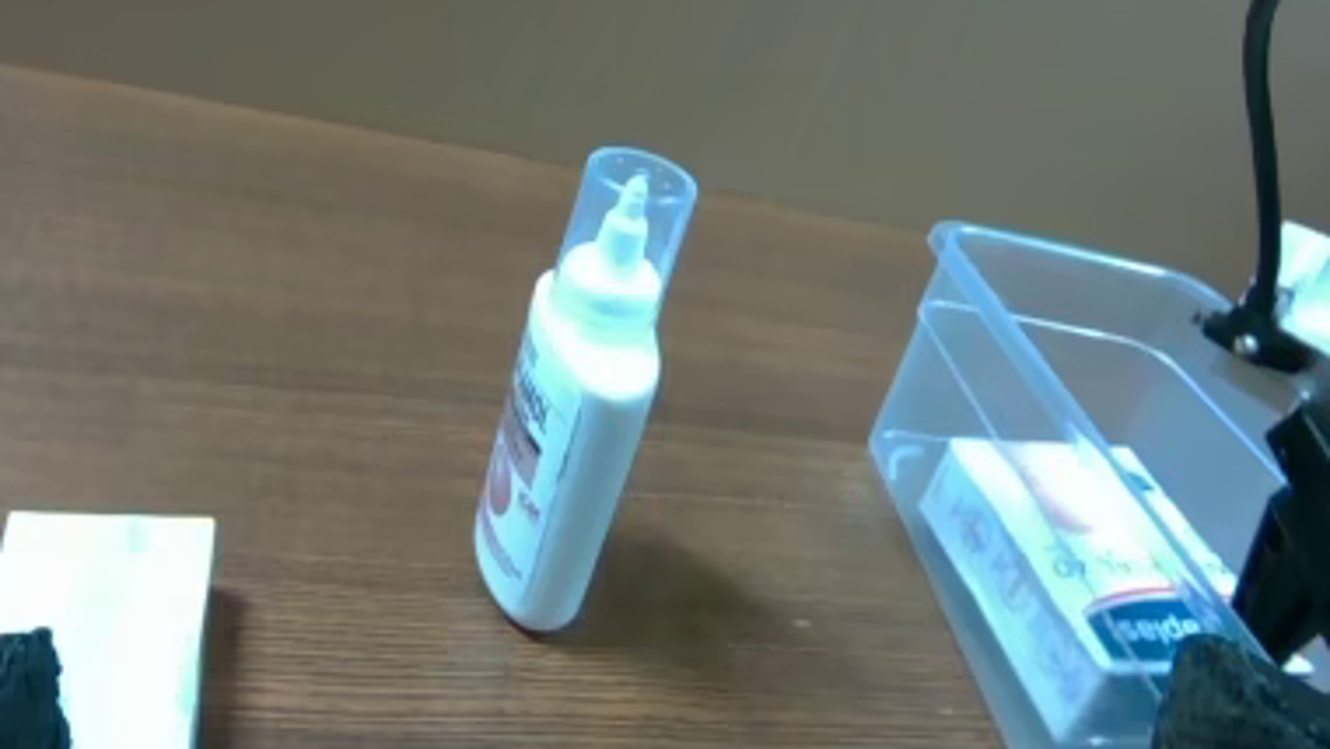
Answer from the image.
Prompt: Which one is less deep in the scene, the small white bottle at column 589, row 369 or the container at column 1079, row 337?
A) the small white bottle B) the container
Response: A)

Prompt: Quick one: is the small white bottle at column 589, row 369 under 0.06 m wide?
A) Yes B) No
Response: A)

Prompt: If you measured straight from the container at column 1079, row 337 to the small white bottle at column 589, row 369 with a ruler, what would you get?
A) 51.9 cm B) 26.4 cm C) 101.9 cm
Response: B)

